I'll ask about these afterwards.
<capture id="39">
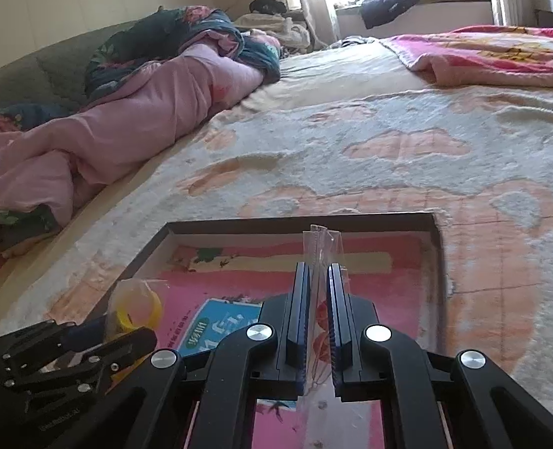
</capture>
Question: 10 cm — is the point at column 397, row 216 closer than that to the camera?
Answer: no

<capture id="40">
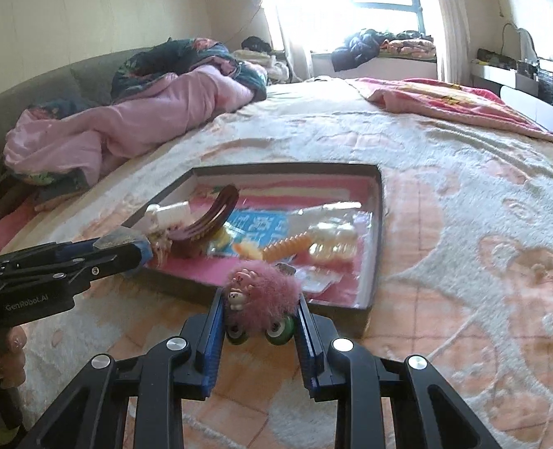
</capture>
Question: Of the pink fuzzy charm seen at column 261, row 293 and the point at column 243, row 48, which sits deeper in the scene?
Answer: the point at column 243, row 48

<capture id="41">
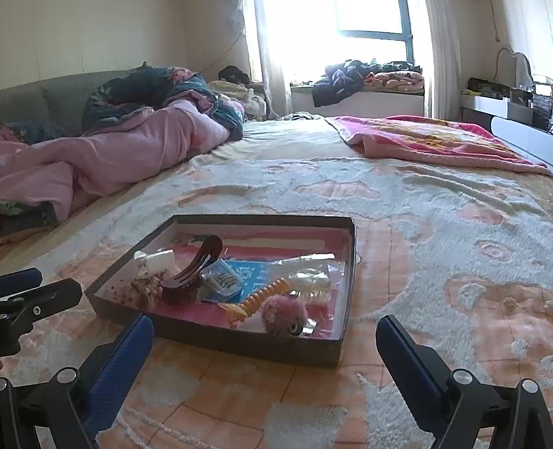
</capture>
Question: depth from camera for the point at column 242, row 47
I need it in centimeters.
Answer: 244.9 cm

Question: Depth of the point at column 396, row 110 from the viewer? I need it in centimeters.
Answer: 249.6 cm

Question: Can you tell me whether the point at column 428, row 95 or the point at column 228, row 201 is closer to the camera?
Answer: the point at column 228, row 201

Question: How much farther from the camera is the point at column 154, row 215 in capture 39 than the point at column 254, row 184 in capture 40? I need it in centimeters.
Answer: 9.2 cm

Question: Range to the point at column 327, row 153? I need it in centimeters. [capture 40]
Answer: 45.3 cm

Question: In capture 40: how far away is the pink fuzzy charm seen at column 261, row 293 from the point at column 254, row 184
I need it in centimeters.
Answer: 29.9 cm

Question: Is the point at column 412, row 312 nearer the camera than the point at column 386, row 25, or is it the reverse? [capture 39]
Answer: the point at column 412, row 312

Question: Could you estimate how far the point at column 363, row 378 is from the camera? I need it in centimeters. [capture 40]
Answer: 5.9 cm

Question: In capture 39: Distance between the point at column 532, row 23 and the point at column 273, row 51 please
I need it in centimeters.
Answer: 235.3 cm

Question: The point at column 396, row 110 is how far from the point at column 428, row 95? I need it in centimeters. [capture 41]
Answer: 38.9 cm

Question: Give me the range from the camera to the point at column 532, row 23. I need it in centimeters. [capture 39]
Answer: 144.8 cm

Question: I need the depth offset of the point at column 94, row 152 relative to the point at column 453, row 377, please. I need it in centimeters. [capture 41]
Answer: 61.6 cm

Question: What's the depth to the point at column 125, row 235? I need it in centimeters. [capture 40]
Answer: 17.3 cm

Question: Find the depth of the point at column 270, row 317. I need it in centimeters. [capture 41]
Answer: 21.9 cm

